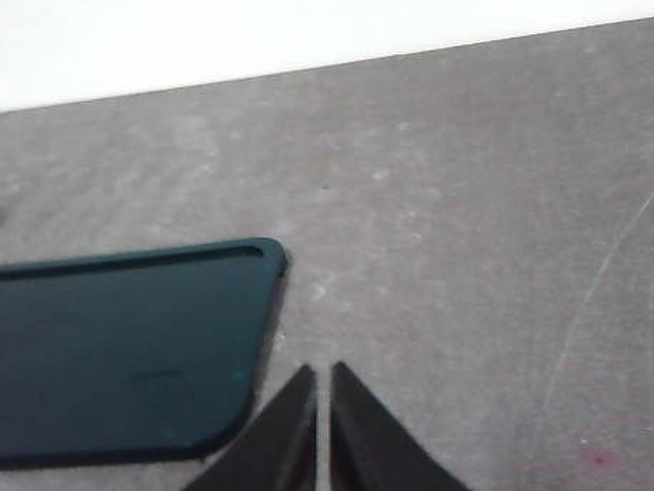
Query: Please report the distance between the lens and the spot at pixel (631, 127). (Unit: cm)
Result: 45.4 centimetres
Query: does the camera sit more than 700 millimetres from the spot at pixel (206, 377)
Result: nope
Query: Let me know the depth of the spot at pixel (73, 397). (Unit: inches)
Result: 12.5 inches
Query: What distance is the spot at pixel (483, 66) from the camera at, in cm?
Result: 61.1 centimetres
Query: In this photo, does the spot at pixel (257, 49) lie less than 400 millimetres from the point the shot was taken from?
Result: nope
